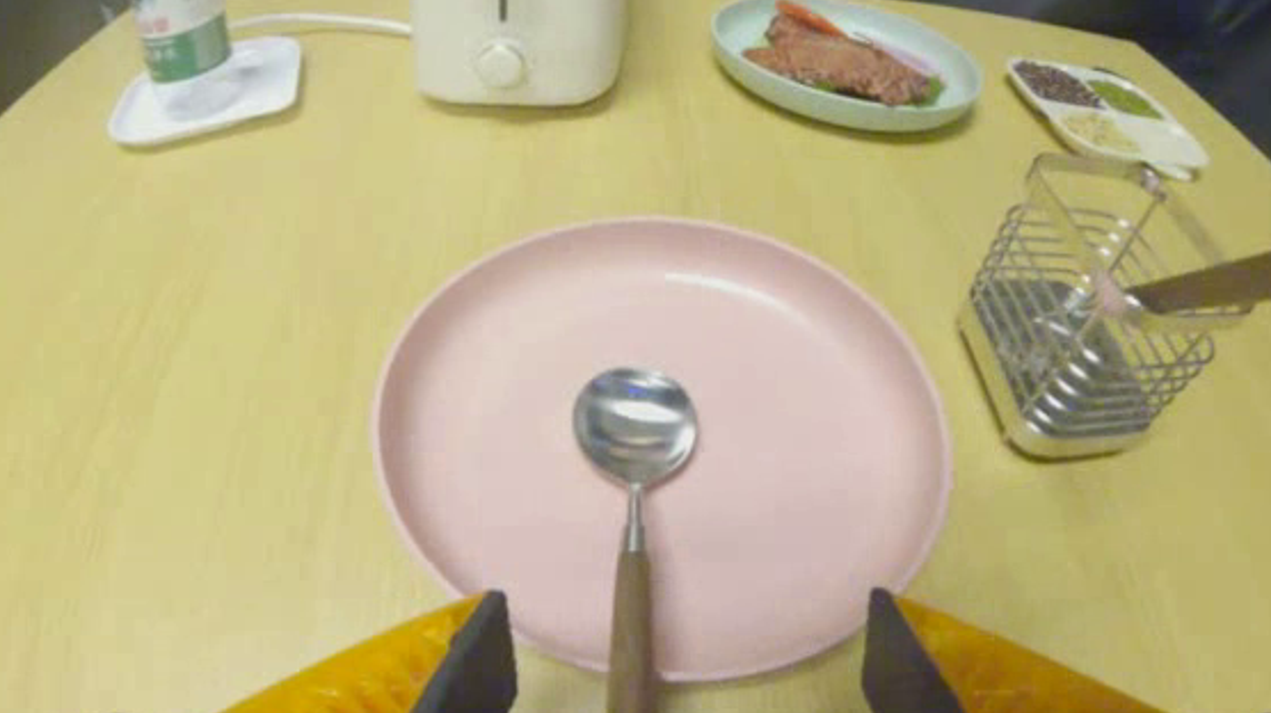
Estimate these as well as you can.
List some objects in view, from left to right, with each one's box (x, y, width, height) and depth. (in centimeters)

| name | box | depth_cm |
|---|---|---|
| pink plate | [373, 217, 578, 464] | 27.3 |
| cooked meat | [745, 18, 183, 87] | 48.5 |
| metal wire basket | [960, 155, 284, 304] | 26.8 |
| white divided sauce dish | [1006, 57, 203, 121] | 55.4 |

